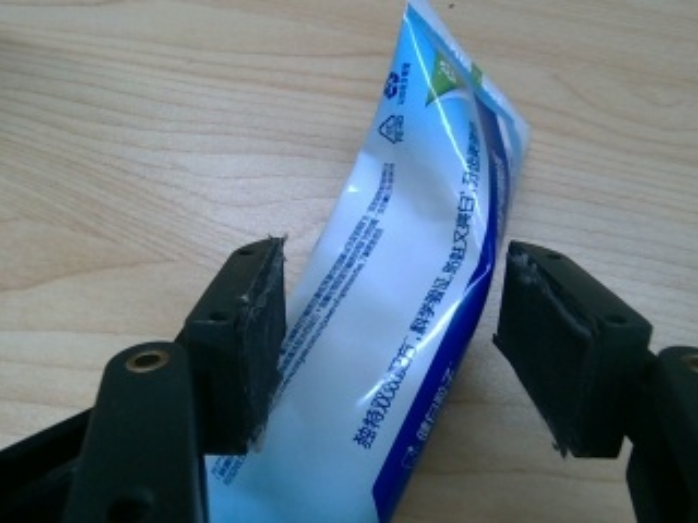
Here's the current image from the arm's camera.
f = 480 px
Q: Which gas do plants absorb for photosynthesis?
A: Carbon dioxide
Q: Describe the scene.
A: A crumpled blue and white tube with Chinese text lies on a light wood-grain surface. Two black gripper fingers reach in from the lower left and right, one on each side of it.
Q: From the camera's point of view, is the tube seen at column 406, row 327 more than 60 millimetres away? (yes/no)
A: yes
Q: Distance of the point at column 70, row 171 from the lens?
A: 157 millimetres
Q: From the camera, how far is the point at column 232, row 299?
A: 76 millimetres
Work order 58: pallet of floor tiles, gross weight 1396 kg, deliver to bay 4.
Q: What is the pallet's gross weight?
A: The pallet's gross weight is 1396 kg.
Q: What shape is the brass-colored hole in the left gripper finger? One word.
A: Round
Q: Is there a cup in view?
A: No, there isn't.
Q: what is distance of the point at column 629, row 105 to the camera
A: 152 millimetres
